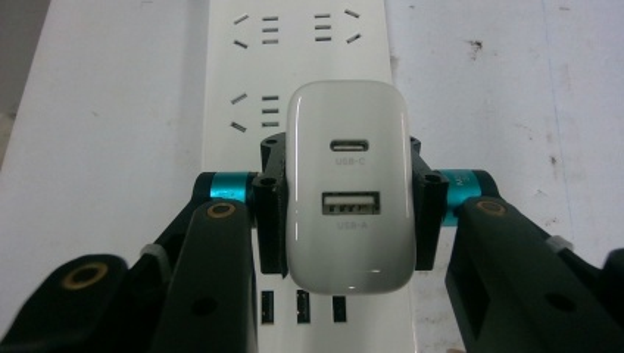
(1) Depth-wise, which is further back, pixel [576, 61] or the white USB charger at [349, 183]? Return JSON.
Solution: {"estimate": "pixel [576, 61]"}
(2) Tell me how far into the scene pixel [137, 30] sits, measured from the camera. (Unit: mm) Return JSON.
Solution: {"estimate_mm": 191}
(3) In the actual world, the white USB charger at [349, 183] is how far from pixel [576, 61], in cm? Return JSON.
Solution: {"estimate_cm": 17.8}
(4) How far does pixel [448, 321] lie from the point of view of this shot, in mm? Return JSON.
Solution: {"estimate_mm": 149}
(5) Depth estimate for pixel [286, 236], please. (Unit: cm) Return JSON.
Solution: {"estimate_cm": 8.8}
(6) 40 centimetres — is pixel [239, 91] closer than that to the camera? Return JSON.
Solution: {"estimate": true}
